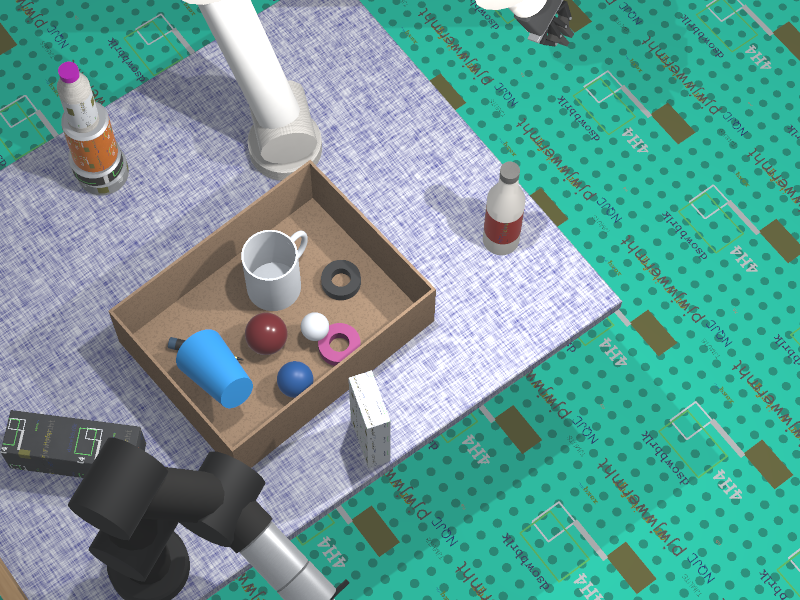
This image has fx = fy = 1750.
**Report the depth value at the box at pixel [369, 419].**
2.53 meters

**Depth estimate for the ball at pixel [294, 378], please.**
2.68 meters

**Between pixel [73, 520] and pixel [608, 243], which is nearer the lens?**
Pixel [73, 520]

**Is pixel [151, 589] nearer than 4 meters to the camera or not? (Y/N)**
Y

**Estimate the true distance between the box at pixel [369, 419] and the ball at pixel [294, 378].**
0.20 meters

**What's the depth to pixel [57, 103]?**
3.78 meters

**Estimate the distance from the camera to pixel [162, 457].**
2.69 meters

